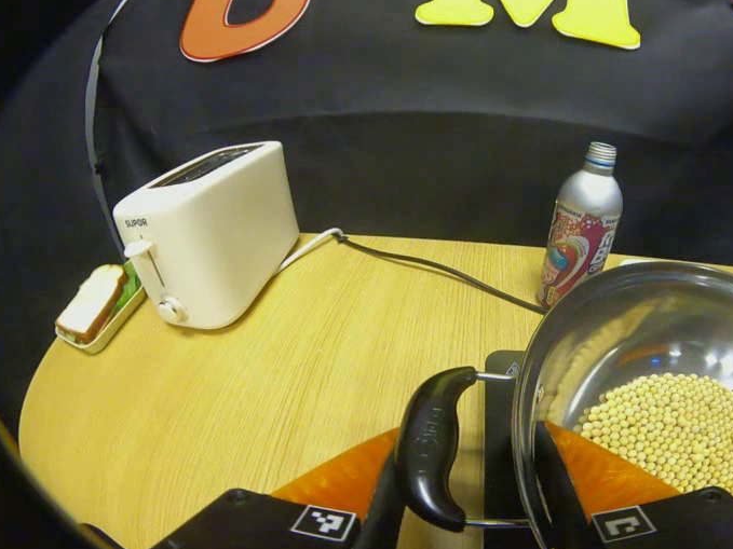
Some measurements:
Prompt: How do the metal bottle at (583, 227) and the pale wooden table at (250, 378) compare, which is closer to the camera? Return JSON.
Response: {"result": "metal bottle"}

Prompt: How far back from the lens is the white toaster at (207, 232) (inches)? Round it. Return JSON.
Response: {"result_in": 11}

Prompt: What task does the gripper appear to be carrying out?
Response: Grasping or moving a pot by its handle

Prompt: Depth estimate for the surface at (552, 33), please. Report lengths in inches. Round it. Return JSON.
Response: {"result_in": 13}

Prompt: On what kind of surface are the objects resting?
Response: A light wooden tabletop

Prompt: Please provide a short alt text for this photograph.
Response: A gripper with orange fingers reaches toward a metal pot on a table that also holds a toaster, a bottle and a sandwich.

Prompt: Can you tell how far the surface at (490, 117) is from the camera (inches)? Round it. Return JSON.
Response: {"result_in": 17}

